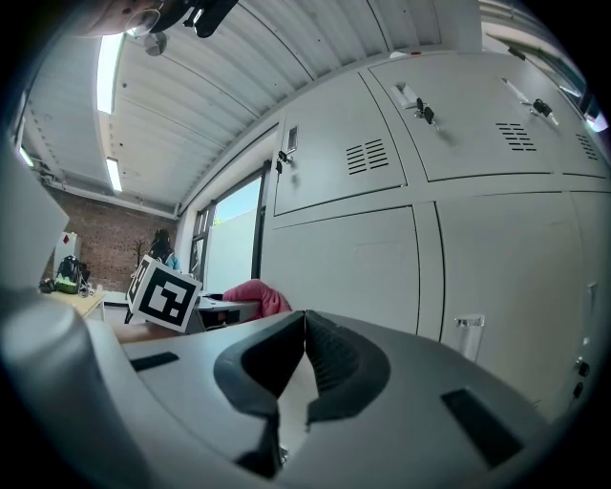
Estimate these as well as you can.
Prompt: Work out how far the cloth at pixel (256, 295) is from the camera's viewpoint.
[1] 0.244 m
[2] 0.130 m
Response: 1

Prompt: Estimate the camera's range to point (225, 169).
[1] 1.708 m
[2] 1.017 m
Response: 1

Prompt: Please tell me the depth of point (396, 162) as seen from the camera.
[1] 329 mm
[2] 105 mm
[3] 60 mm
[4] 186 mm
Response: 4

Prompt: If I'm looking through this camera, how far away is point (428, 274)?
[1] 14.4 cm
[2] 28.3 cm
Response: 1

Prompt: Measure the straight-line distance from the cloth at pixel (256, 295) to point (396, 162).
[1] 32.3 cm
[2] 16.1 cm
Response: 1

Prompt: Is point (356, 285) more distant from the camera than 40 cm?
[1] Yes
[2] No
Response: 2

